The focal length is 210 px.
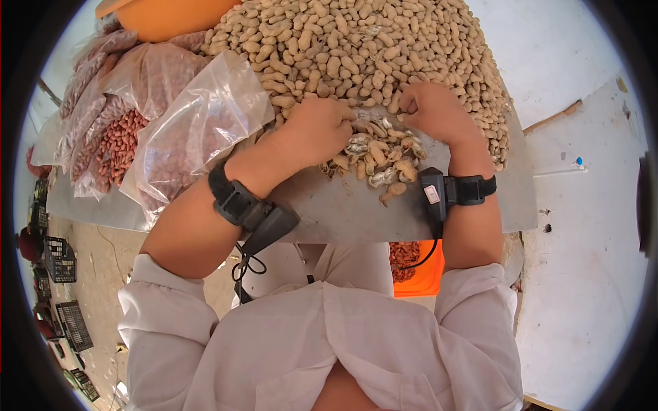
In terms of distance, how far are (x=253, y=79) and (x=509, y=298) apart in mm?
438

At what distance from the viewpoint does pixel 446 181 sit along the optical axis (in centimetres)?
24.1

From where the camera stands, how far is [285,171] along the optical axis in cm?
20.0

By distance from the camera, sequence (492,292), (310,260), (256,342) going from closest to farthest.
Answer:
(256,342)
(492,292)
(310,260)

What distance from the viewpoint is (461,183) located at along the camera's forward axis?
219 millimetres

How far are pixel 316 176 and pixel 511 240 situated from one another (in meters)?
1.884

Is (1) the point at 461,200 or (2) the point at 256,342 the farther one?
(1) the point at 461,200

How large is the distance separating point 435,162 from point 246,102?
0.967 ft

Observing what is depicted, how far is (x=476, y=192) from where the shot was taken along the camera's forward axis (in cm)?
21.1

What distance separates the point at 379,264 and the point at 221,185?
0.473 m

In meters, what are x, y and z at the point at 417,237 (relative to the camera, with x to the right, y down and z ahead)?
(0.121, 0.047, 0.283)

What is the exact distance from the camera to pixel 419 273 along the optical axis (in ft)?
3.313

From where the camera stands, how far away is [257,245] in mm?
218

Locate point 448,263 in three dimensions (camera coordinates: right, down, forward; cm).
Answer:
(17.4, 8.8, 27.3)

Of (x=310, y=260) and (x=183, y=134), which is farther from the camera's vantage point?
(x=310, y=260)

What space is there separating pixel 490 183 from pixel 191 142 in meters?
0.364

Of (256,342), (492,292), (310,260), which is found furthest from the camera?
(310,260)

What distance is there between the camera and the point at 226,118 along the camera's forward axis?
177mm

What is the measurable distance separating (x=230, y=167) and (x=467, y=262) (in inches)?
12.16

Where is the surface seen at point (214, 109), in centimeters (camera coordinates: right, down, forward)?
(-11.7, -9.5, 16.8)

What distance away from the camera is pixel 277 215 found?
0.210 m

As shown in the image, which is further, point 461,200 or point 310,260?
point 310,260

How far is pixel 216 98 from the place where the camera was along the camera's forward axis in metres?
0.160
